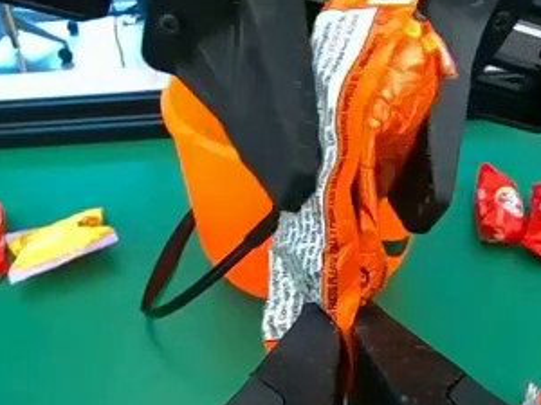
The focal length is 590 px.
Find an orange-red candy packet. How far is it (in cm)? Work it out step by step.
Location: (500, 216)
Opposite edges: (475, 203), (522, 203)
Span in the image = 522 − 475 = 47 px
Actual span ≈ 3.4 cm
Distance = focal length × actual span / span in the image = 590 × 3.4 / 47 = 42.7 cm
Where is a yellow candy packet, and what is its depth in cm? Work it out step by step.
Location: (47, 245)
Opposite edges: (16, 257), (105, 223)
Span in the image = √((105 − 16)² + (257 − 223)²) = 95 px
Actual span ≈ 6.8 cm
Distance = focal length × actual span / span in the image = 590 × 6.8 / 95 = 42.2 cm
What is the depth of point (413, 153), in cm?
12.0
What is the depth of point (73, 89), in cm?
63.8
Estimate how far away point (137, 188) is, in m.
0.509
